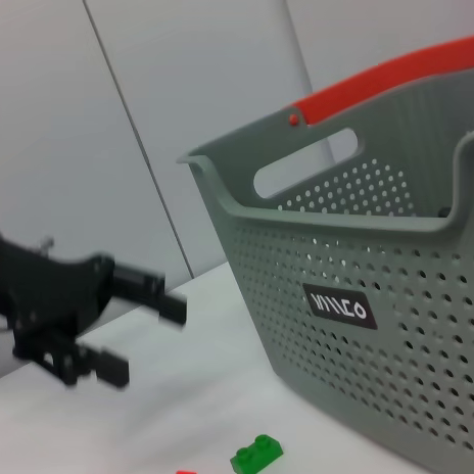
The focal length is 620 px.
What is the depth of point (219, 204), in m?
0.408
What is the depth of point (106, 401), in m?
0.579
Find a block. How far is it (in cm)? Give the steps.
Location: (253, 459)
Edges: (235, 470), (276, 440)
Apparent size = √((276 − 235)² + (470 − 440)²) = 51 px
Real size ≈ 3.4 cm
Depth = focal length × real size / apparent size = 620 × 3.4 / 51 = 41.3 cm
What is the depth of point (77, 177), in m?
0.759
